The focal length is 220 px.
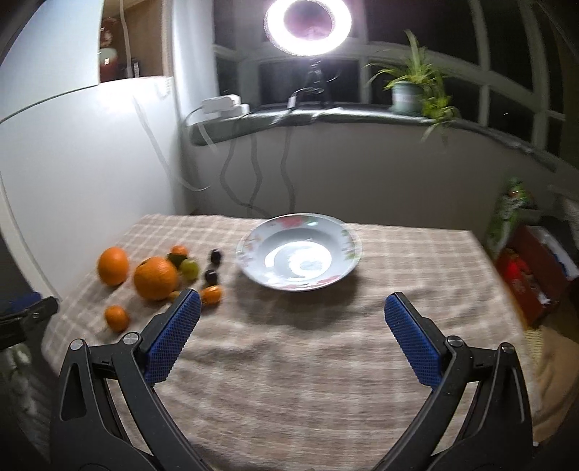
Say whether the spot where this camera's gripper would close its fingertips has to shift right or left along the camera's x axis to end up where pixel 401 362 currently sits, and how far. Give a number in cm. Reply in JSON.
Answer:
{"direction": "right", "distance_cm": 12.0}

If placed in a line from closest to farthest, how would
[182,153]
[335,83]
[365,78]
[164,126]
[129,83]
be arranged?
[129,83]
[164,126]
[182,153]
[365,78]
[335,83]

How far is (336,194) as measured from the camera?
710 millimetres

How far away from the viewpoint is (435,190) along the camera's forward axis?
2.066ft

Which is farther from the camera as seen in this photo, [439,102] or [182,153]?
[182,153]

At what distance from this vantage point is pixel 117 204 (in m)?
0.46

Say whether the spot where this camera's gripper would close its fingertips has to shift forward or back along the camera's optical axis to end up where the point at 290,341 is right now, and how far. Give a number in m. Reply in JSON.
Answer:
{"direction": "forward", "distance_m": 0.101}

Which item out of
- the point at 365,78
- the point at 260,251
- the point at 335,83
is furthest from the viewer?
the point at 335,83

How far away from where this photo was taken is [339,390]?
17.6 cm

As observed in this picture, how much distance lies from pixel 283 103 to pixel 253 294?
1366 mm

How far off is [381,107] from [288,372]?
1.38m

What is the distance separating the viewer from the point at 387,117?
54.9 centimetres

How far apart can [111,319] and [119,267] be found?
11.7cm

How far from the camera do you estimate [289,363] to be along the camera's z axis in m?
0.21

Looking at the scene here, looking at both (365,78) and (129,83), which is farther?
(365,78)

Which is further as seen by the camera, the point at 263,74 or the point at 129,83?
the point at 263,74

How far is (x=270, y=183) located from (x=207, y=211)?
0.987 feet

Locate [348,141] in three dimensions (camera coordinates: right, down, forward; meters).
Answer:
(0.171, -0.259, 0.610)

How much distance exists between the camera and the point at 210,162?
719 mm

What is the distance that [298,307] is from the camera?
0.28m

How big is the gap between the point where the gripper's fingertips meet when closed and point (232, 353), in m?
0.15

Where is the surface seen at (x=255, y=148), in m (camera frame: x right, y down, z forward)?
(-0.110, -0.250, 0.660)

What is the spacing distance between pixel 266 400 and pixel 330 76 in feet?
4.93

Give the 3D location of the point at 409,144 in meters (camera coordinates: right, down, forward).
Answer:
(0.359, -0.256, 0.573)

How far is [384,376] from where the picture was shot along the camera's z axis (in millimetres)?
180

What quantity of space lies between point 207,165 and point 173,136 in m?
0.17

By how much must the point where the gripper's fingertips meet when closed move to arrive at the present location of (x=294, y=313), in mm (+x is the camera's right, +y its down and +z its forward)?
(3, 70, 140)
